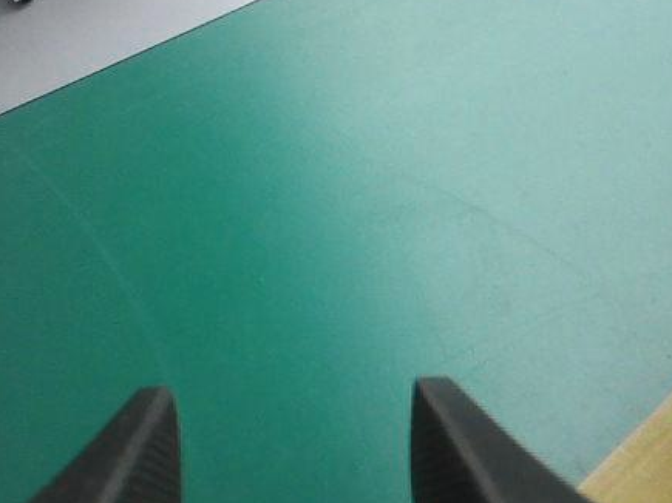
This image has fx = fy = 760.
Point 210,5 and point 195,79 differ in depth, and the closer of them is point 195,79.
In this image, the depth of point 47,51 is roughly 1.988 metres.
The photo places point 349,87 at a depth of 0.535 metres.
